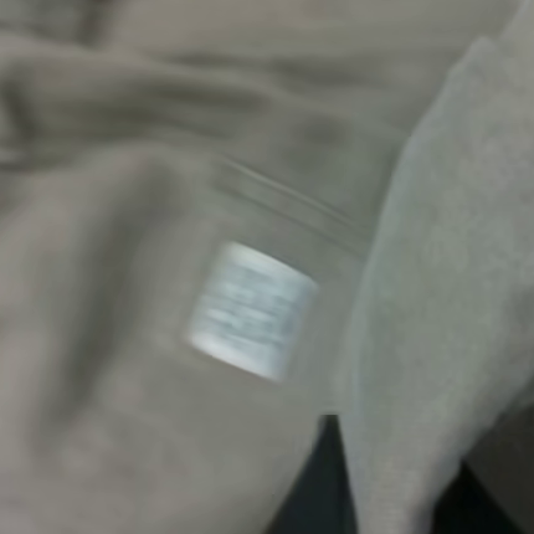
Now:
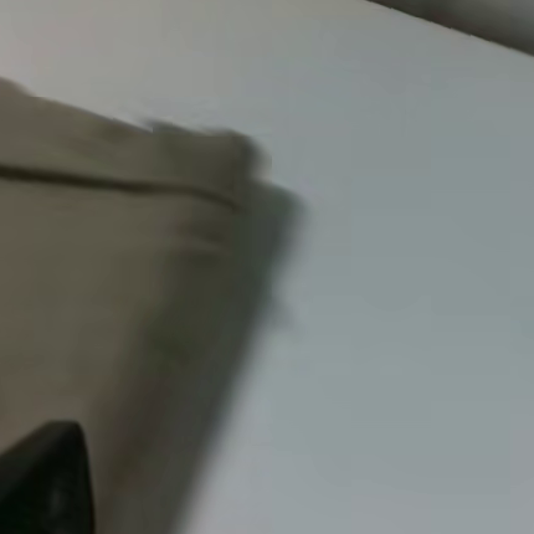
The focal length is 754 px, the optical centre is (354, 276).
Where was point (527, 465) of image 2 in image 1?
out of view
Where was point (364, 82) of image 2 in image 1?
out of view
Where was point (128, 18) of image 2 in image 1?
out of view
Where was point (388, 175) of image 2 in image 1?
out of view
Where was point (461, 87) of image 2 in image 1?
out of view
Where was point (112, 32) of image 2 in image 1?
out of view
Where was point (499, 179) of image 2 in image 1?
out of view
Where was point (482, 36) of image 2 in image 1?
out of view
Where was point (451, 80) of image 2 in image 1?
out of view
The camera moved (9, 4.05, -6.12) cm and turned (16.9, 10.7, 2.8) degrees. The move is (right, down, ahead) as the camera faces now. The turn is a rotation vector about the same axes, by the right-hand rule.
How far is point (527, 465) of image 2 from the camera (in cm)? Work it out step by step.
In image 1: out of view, so can't triangulate
Depth ~ 30.1 cm
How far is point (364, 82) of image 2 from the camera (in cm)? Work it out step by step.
In image 1: out of view, so can't triangulate
Depth ~ 34.3 cm
